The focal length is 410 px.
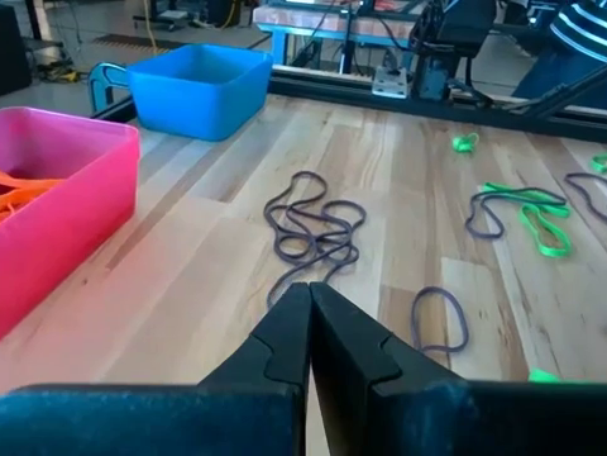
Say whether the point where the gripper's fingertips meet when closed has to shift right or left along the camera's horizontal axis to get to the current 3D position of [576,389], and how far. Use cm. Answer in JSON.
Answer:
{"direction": "right", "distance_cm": 2.1}

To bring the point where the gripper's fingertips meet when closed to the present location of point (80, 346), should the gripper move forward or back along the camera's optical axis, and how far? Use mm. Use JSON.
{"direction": "forward", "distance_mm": 107}

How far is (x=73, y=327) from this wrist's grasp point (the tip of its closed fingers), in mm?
182

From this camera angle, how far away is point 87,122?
1.024ft

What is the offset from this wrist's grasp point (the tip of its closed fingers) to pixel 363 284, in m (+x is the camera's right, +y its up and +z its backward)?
(0.039, -0.019, -0.178)

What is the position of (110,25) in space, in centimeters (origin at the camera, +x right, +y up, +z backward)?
(-232.0, 242.5, -475.1)

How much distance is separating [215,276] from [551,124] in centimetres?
53.2

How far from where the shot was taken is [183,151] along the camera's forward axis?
0.435 m

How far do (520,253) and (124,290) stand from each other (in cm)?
30.0

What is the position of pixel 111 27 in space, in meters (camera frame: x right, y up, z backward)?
(-2.283, 2.387, -4.709)

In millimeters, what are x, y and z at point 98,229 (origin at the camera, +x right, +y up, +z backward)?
(-146, -1, -280)

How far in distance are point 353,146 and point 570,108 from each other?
1.254ft

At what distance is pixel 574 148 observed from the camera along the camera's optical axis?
0.551 meters

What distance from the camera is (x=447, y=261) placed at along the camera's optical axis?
32.0 centimetres

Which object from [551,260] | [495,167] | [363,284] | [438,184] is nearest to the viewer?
[363,284]

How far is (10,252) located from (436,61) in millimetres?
560

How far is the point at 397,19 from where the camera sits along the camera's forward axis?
1.517 metres

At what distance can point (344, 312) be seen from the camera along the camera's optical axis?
8.6 cm

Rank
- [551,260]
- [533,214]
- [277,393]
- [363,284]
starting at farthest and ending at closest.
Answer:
[533,214]
[551,260]
[363,284]
[277,393]

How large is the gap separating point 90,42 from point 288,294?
5105mm

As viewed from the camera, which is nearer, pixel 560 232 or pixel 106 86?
pixel 560 232

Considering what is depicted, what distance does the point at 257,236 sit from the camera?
320mm

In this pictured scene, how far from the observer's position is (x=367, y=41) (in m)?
1.537

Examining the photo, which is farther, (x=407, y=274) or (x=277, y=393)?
(x=407, y=274)

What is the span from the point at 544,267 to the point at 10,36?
146.08 inches

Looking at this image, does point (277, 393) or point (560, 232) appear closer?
point (277, 393)

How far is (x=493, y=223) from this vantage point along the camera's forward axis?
1.228 feet
